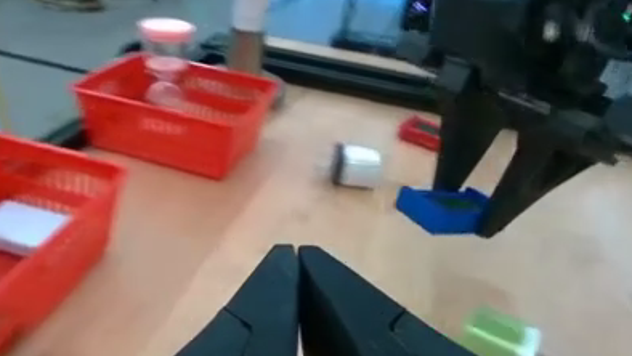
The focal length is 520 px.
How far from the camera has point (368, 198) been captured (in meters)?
0.425

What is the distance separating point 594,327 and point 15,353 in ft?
1.079

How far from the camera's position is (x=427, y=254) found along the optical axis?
1.225 ft

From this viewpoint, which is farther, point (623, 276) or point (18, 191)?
point (623, 276)

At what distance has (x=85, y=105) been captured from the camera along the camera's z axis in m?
0.399

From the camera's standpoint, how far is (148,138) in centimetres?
40.3

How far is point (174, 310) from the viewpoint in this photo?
0.940 feet

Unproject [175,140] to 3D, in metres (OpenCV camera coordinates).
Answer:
(-0.111, -0.030, 0.397)

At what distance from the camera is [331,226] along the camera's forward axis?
384 millimetres

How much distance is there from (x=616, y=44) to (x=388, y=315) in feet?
0.812

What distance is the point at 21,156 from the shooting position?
31.1cm

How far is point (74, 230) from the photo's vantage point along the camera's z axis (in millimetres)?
263

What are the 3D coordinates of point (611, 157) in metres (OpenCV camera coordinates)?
(0.142, -0.010, 0.272)

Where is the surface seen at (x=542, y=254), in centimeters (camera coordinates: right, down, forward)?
(16.0, 5.5, 39.6)

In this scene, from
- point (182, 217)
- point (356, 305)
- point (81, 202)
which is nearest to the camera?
point (356, 305)

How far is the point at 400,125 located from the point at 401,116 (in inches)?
2.20

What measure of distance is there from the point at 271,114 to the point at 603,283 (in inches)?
12.63

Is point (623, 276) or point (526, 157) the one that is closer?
point (526, 157)

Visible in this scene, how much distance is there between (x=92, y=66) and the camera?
2.775 metres

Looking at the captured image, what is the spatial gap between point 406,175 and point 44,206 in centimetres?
29.5

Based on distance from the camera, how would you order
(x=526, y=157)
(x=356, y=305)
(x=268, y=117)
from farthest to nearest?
(x=268, y=117), (x=526, y=157), (x=356, y=305)

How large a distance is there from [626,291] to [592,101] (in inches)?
6.63

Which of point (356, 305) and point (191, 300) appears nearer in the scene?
point (356, 305)
